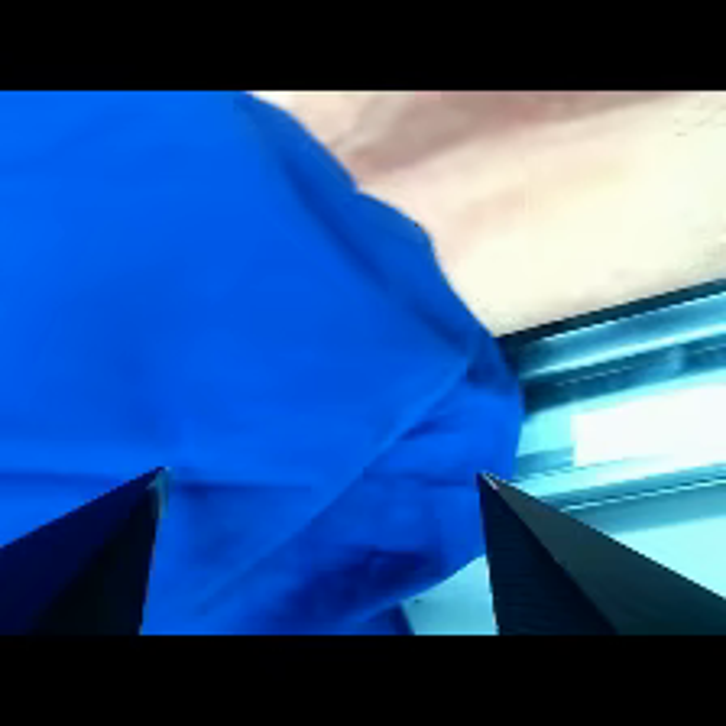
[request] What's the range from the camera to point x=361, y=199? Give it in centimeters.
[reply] About 21.9 centimeters
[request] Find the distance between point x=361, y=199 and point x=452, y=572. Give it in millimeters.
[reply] About 138 millimeters
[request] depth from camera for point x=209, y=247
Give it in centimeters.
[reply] About 23.5 centimeters
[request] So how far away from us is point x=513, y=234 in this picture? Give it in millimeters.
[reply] About 214 millimeters
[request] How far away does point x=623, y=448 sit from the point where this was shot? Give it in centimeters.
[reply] About 23.5 centimeters
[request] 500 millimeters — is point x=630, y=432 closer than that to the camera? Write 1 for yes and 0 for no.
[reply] 1
